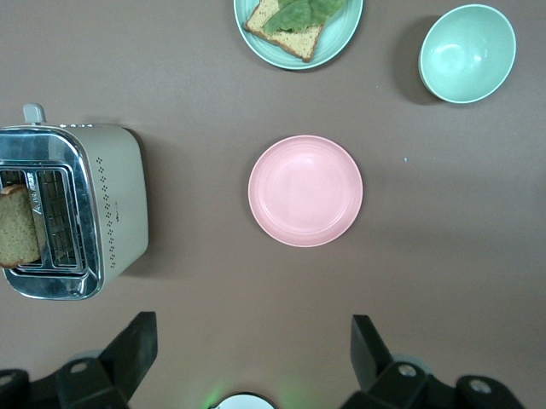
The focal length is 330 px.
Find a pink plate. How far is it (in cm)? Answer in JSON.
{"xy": [305, 191], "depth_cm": 59.8}
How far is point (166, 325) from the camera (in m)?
0.686
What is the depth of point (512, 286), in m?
0.619
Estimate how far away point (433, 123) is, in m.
0.558
